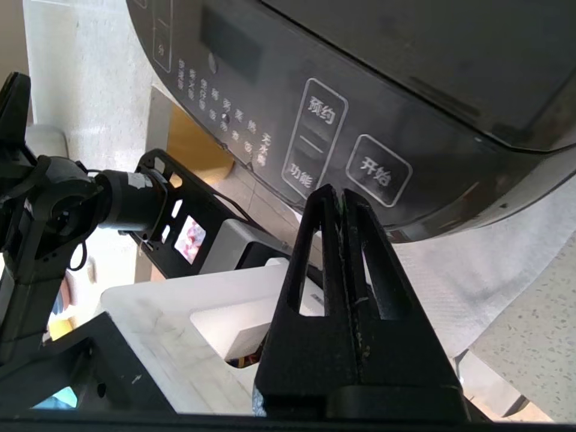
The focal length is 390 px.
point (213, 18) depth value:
16.6 cm
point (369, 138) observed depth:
12.8 cm
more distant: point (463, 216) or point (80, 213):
point (80, 213)
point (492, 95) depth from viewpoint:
9.8 cm
